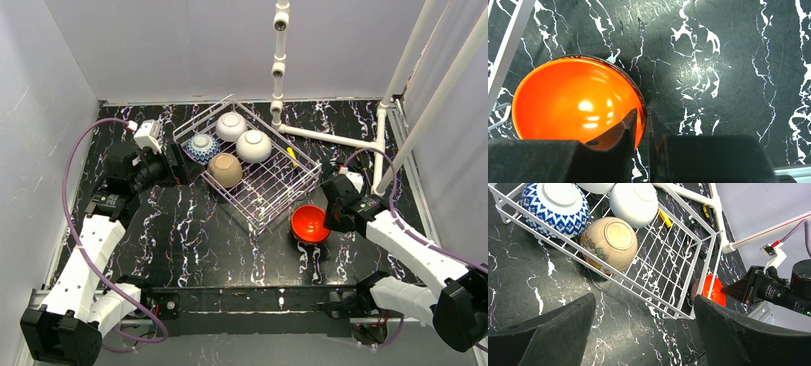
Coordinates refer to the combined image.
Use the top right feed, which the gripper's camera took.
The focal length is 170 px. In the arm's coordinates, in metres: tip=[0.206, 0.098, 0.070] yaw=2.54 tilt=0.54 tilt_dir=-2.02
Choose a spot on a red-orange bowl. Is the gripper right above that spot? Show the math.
Red-orange bowl: at (577, 101)
Spot straight below the gripper: (647, 91)
Offset right in the image ≈ -0.068 m
Offset up in the image ≈ 0.003 m
Image right, in the arm's axes = (cos(yaw), sin(yaw)) = (cos(2.54), sin(2.54)) = (-0.824, 0.566)
Image up, in the arm's axes = (-sin(yaw), cos(yaw)) = (-0.566, -0.824)
Move = offset right * image right + offset up * image up = -0.068 * (-0.824, 0.566) + 0.003 * (-0.566, -0.824) = (0.054, -0.041) m
Goal = tip + move = (0.206, 0.098) + (0.054, -0.041) = (0.260, 0.057) m
Distance to move = sqrt(0.054^2 + (-0.041)^2) = 0.068 m
Lined up (within 0.02 m)? 0.068 >= 0.02, so no
